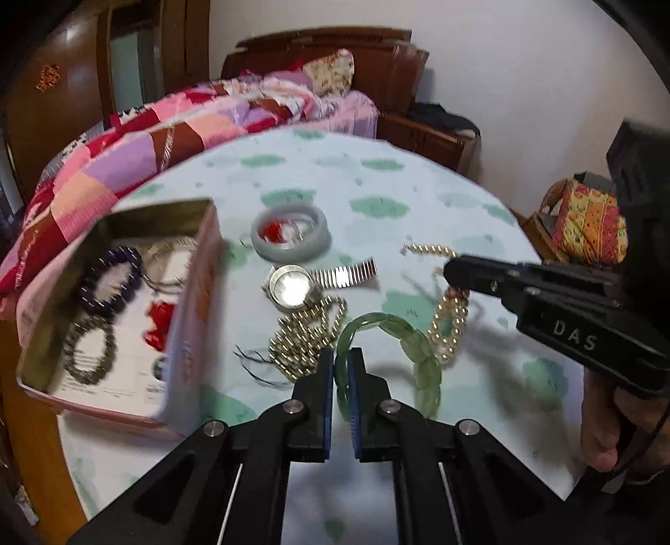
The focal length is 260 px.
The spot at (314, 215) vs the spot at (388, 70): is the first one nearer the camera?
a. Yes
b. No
a
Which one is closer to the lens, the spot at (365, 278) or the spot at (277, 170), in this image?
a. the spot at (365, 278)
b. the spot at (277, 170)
a
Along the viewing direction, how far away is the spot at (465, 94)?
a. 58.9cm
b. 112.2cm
b
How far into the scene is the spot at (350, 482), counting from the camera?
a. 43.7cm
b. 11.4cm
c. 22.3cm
b
